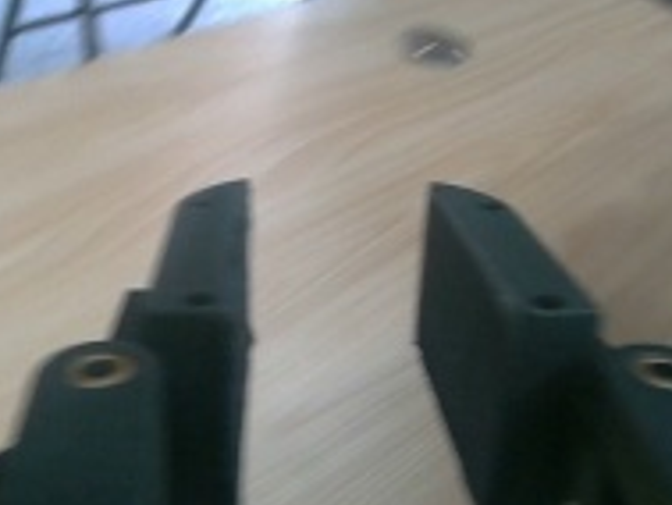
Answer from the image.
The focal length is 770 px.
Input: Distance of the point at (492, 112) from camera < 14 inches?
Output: No
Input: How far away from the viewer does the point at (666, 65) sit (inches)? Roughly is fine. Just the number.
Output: 23
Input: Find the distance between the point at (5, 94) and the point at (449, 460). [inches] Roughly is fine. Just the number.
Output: 12
